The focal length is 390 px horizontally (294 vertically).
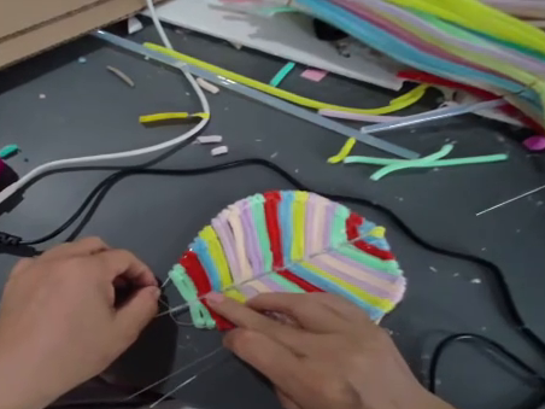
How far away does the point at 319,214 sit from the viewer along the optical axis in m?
0.316

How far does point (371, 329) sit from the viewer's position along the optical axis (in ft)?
0.768

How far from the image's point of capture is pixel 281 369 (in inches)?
7.58

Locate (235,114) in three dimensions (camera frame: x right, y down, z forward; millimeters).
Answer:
(-33, -95, 344)

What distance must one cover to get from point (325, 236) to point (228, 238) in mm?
72

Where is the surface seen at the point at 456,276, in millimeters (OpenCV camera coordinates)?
(132, 75, 330)

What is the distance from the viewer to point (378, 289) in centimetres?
29.6

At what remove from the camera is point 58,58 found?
0.328m

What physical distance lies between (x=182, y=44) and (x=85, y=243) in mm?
250

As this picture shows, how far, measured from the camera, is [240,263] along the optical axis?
0.282 meters

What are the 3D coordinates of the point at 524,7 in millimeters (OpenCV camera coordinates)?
(174, -184, 388)

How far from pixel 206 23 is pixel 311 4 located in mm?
86

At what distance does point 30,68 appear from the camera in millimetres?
318

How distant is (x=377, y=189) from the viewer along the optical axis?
34.5 centimetres

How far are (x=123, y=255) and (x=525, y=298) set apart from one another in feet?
0.971

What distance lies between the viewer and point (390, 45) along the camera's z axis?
351 millimetres
